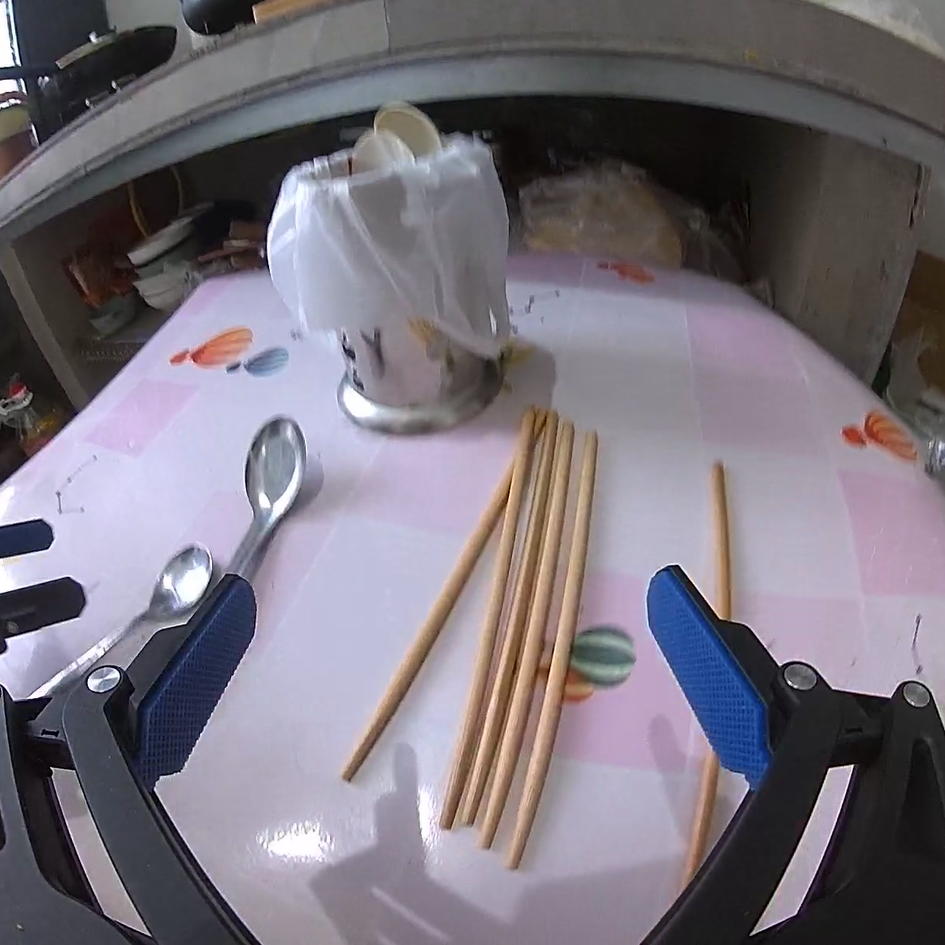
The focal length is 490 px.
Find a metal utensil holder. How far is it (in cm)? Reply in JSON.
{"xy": [415, 371], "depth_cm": 29.2}
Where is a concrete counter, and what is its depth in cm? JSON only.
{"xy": [533, 55], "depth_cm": 29.4}
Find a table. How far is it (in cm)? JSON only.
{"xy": [731, 363], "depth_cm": 32.8}
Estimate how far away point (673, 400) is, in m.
0.305
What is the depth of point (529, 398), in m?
0.325
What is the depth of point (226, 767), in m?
0.164
